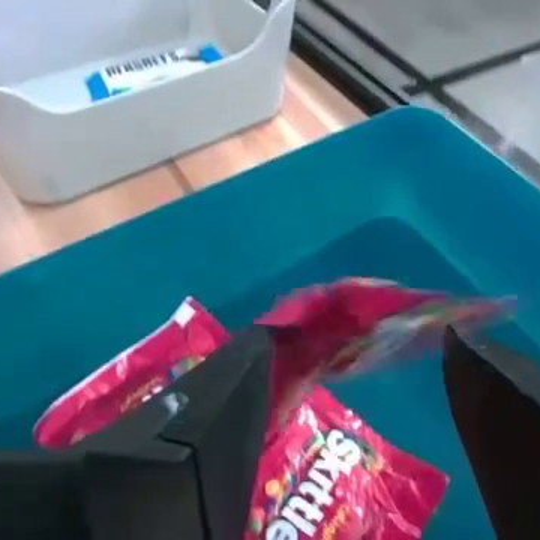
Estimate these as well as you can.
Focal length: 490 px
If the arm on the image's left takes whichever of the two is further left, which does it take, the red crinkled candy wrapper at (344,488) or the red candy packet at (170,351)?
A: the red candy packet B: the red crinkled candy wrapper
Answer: A
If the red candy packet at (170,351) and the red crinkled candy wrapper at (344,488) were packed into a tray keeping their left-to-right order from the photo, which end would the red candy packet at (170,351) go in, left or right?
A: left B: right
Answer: A
